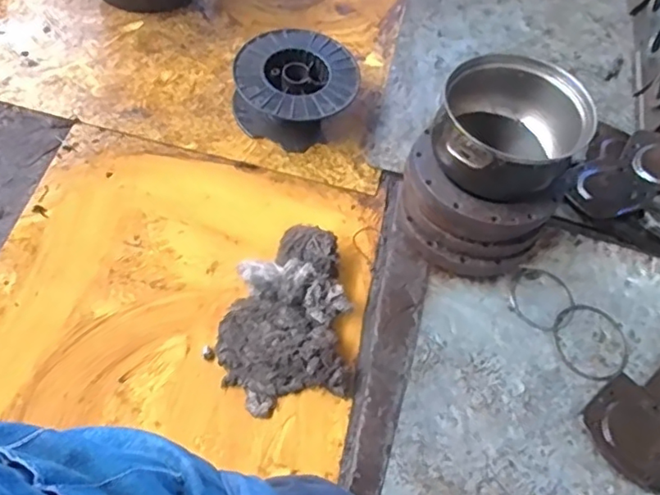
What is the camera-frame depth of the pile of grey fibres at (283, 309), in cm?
95.0
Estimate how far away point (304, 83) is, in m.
1.123
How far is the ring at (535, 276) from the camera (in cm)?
99.1
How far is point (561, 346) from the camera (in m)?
0.957
